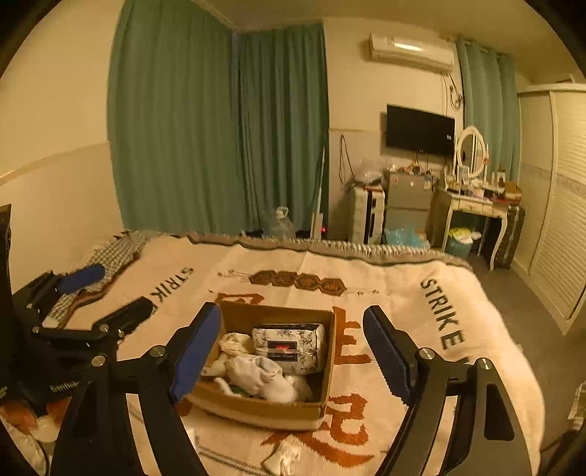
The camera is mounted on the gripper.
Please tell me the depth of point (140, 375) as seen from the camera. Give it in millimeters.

59

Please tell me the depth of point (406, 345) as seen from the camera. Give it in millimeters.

81

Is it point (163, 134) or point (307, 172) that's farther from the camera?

point (307, 172)

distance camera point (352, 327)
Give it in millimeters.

455

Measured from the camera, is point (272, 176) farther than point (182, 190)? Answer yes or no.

Yes

